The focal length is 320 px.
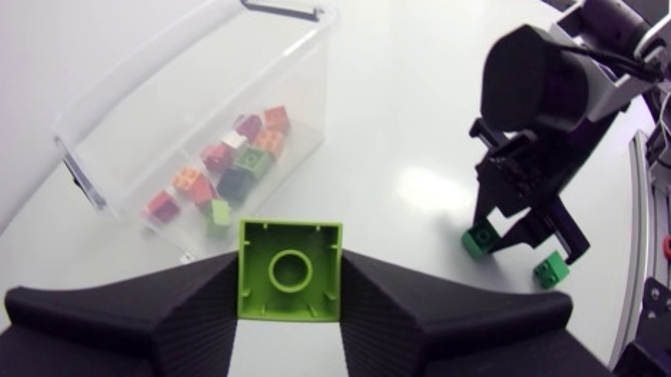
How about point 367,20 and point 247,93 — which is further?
point 367,20

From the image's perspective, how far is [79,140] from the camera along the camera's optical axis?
0.260 m

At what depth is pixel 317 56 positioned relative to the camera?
0.984 feet

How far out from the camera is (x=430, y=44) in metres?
0.542

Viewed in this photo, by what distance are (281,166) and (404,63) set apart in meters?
0.298

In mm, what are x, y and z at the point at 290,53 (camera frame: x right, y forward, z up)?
(-35, 246, 110)

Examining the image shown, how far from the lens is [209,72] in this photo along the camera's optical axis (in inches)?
14.86

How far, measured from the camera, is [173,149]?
19.3cm

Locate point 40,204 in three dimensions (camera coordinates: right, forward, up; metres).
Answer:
(-0.509, 0.391, -0.038)

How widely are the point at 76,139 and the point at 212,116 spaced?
190mm

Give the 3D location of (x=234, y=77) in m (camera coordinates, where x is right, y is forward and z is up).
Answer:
(-0.138, 0.418, 0.155)

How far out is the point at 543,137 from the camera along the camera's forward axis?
0.206m

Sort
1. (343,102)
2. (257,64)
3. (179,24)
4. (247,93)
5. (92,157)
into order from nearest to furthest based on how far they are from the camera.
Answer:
1. (247,93)
2. (92,157)
3. (179,24)
4. (257,64)
5. (343,102)

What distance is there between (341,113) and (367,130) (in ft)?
0.160

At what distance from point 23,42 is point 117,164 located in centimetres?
31.9

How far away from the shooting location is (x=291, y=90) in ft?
0.965

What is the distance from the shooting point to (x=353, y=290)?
86 mm

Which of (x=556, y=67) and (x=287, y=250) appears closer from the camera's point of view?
(x=287, y=250)

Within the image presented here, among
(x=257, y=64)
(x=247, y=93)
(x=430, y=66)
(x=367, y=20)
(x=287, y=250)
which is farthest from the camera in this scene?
(x=367, y=20)

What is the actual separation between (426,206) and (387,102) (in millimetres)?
177

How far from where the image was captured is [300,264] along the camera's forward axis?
0.097m

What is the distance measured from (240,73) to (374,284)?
0.421 meters

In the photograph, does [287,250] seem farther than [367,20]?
No
